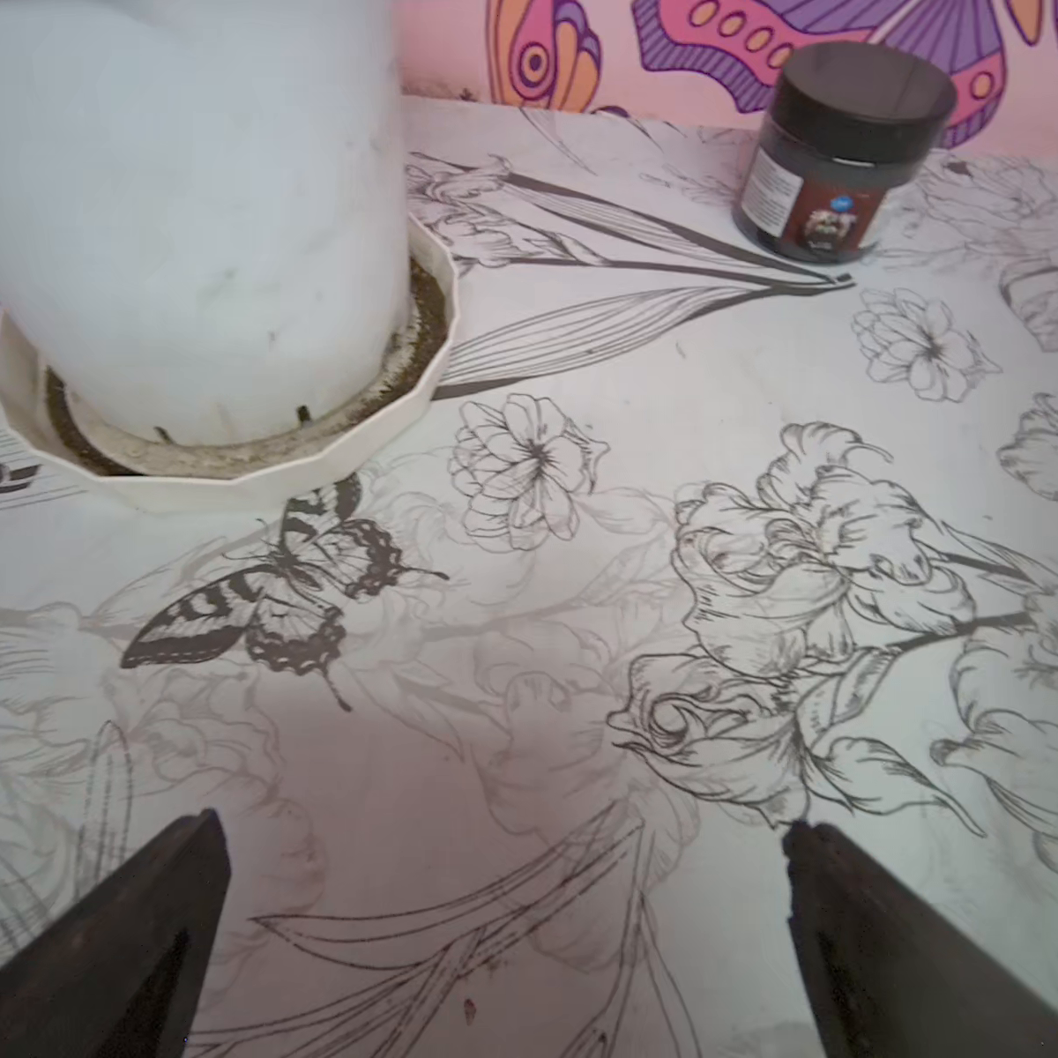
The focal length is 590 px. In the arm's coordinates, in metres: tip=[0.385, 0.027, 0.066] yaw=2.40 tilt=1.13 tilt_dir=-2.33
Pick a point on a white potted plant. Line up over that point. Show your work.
White potted plant: pixel (127, 229)
Where the gripper would land: (502, 903)
Gap right in the image ~ -0.090 m
Gap up in the image ~ 0.117 m
Image right, in the arm's axes = (cos(yaw), sin(yaw)) = (cos(2.40), sin(2.40)) = (-0.737, 0.675)
Image up, in the arm's axes = (-sin(yaw), cos(yaw)) = (-0.675, -0.737)
Move = gap right * image right + gap up * image up = -0.090 * (-0.737, 0.675) + 0.117 * (-0.675, -0.737) = (-0.013, -0.147) m
Goal = tip + move = (0.385, 0.027) + (-0.013, -0.147) = (0.372, -0.120) m
Length of the move = sqrt((-0.013)**2 + (-0.147)**2) = 0.148 m
Lined up to begin with (within 0.02 m)? 0.148 >= 0.02, so no
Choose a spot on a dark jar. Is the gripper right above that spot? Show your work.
Dark jar: pixel (838, 154)
Where the gripper would land: (502, 903)
Gap right in the image ~ 0.135 m
Gap up in the image ~ 0.238 m
Image right, in the arm's axes = (cos(yaw), sin(yaw)) = (cos(2.40), sin(2.40)) = (-0.737, 0.675)
Image up, in the arm's axes = (-sin(yaw), cos(yaw)) = (-0.675, -0.737)
Move = gap right * image right + gap up * image up = 0.135 * (-0.737, 0.675) + 0.238 * (-0.675, -0.737) = (-0.260, -0.084) m
Goal = tip + move = (0.385, 0.027) + (-0.260, -0.084) = (0.125, -0.057) m
Length of the move = sqrt((-0.260)**2 + (-0.084)**2) = 0.273 m
Lined up (within 0.02 m)? 0.273 >= 0.02, so no
